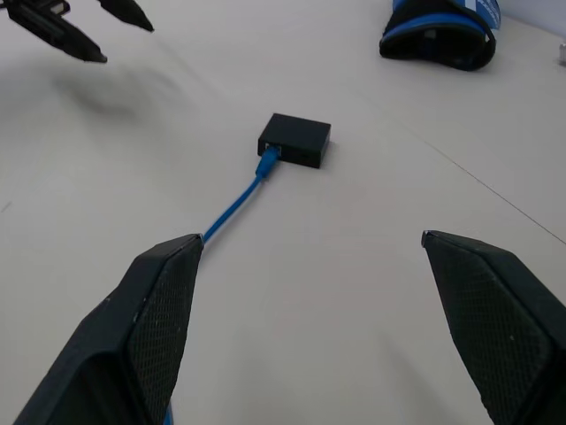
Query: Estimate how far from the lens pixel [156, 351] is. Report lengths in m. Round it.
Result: 0.07 m.
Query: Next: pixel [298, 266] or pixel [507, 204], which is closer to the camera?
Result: Pixel [298, 266].
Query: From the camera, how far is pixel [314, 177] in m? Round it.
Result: 0.27 m.
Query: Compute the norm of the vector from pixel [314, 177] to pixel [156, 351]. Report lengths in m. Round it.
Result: 0.21 m.
